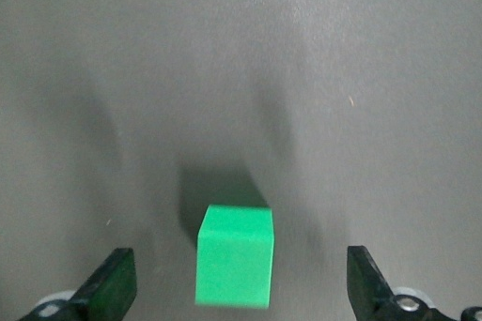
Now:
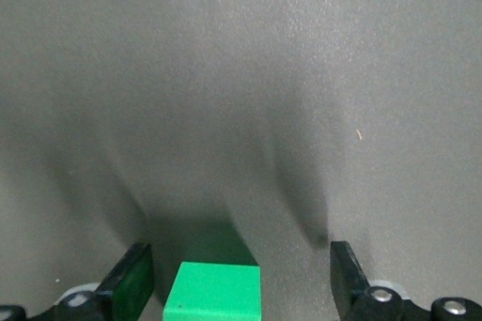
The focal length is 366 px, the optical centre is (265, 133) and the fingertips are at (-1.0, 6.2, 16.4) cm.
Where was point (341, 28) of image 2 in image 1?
[335, 15]
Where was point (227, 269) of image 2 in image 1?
[245, 211]
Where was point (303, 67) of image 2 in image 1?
[305, 46]
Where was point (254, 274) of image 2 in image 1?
[266, 213]
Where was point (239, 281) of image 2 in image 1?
[255, 217]
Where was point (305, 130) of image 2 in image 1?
[308, 98]
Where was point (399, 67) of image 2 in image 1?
[384, 45]
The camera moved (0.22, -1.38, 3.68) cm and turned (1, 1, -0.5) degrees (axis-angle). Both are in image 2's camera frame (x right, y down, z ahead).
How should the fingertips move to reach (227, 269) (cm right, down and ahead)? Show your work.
In image 1: (245, 211)
Lens distortion: small
Without the rotation = (245, 211) rotated by (-1, -1, 0.5) degrees = (238, 218)
Shift in y = 218 - 269 = -51 px
Pixels from centre = 218 - 133 = 85 px
Depth = (focal length * move down - pixels from centre * move ahead) / shift = (366 * (-1.38) - 85 * 3.68) / (-51) = (-505.08 - 312.8) / (-51) = -817.88 / (-51) = 16.0 cm
Right of the camera = (x - centre x) * depth / focal length = (227 - 265) * 16.0 / 366 = -1.7 cm
Down from the camera = (y - centre y) * depth / focal length = (269 - 133) * 16.0 / 366 = 5.9 cm
From the fingertips = (right, down, depth) - fingertips = (-1.7, 5.9, 16.0) - (-1.0, 6.2, 16.4) = (-0.7, -0.3, -0.4) cm
Would the fingertips close on that exact spot? yes
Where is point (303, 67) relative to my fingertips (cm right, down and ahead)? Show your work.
In image 1: (305, 46)
Lens distortion: small
Without the rotation = (305, 46) rotated by (-1, -1, 0.5) degrees = (299, 53)
Shift in y = 53 - 67 = -14 px
Pixels from centre = 53 - 133 = -80 px
Depth = (focal length * move down - pixels from centre * move ahead) / shift = (366 * (-1.38) - (-80) * 3.68) / (-14) = (-505.08 - (-294.4)) / (-14) = -210.68 / (-14) = 15.0 cm
Right of the camera = (x - centre x) * depth / focal length = (303 - 265) * 15.0 / 366 = 1.6 cm
Down from the camera = (y - centre y) * depth / focal length = (67 - 133) * 15.0 / 366 = -2.7 cm
From the fingertips = (right, down, depth) - fingertips = (1.6, -2.7, 15.0) - (-1.0, 6.2, 16.4) = (2.6, -8.9, -1.4) cm
Would the fingertips close on that exact spot? no
